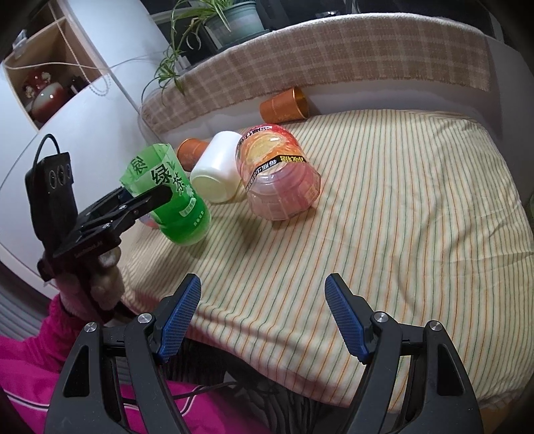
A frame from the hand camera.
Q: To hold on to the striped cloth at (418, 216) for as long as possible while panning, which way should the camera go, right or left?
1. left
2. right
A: 2
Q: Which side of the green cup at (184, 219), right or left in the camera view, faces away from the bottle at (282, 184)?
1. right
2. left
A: 2
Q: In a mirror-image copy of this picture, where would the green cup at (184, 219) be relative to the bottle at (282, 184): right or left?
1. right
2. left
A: 1
